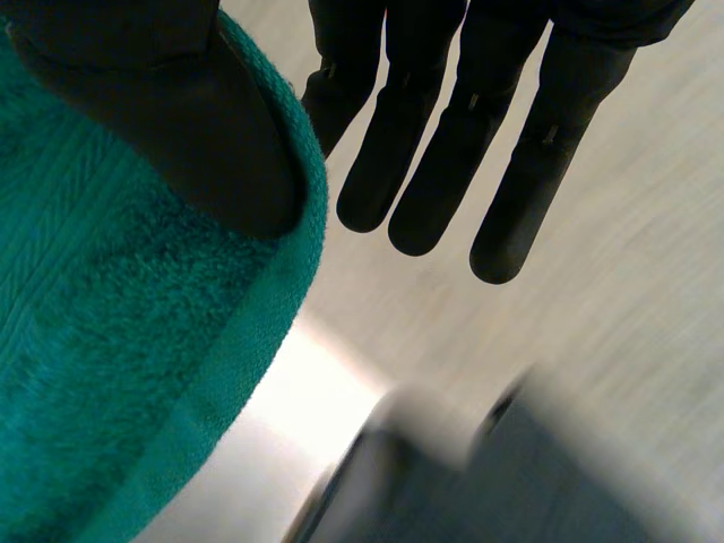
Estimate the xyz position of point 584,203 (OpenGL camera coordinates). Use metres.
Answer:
(0.244, 0.070, -0.479)

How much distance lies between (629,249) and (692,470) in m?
0.278

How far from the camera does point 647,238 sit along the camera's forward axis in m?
0.471

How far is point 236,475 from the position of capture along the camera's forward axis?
31.5 cm

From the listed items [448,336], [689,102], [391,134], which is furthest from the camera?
[448,336]

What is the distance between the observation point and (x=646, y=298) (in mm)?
486

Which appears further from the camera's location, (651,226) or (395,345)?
(395,345)

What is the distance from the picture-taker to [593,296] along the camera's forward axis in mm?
492

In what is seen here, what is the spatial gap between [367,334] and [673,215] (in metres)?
0.371

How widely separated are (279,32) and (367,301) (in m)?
0.344

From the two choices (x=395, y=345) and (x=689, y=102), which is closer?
(x=689, y=102)

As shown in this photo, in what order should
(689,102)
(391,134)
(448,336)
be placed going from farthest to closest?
(448,336) > (689,102) > (391,134)

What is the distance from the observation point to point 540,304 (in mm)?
514

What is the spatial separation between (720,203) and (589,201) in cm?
12.3

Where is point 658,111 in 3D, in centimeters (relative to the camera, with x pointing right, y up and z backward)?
(30.5, 15.9, -44.8)

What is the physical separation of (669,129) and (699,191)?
71 mm

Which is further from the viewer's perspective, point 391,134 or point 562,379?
point 562,379

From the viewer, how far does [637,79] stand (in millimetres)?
447

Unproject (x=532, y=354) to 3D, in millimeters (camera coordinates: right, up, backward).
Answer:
(207, -103, -527)

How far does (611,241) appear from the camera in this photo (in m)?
0.481

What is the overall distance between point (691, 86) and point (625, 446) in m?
0.406

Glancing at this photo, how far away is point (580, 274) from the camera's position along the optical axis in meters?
0.498

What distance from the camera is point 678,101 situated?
44.2 cm
